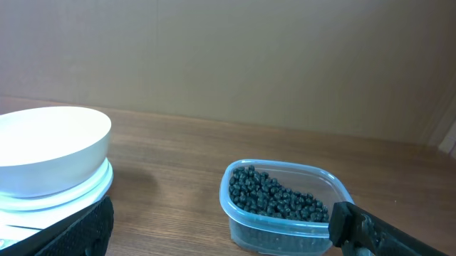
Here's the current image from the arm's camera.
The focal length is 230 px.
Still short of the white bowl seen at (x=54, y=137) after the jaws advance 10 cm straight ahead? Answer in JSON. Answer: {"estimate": true}
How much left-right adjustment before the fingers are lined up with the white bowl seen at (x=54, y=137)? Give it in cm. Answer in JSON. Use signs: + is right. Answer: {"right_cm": -27.8}
